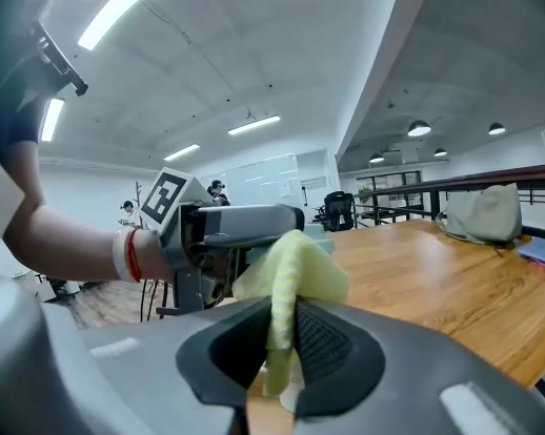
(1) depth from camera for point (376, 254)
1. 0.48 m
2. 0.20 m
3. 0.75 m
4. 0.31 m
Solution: 1. 0.48 m
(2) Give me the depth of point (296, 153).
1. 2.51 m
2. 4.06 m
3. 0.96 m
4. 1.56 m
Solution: 2. 4.06 m
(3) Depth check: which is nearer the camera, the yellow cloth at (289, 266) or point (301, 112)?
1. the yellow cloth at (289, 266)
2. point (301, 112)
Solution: 1. the yellow cloth at (289, 266)
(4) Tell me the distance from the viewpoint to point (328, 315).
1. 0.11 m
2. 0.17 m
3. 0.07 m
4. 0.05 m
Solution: 3. 0.07 m
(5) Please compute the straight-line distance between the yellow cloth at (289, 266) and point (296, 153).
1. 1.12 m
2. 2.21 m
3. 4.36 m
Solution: 3. 4.36 m
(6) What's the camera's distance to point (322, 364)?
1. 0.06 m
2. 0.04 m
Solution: 1. 0.06 m
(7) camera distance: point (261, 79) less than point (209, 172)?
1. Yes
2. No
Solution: 1. Yes
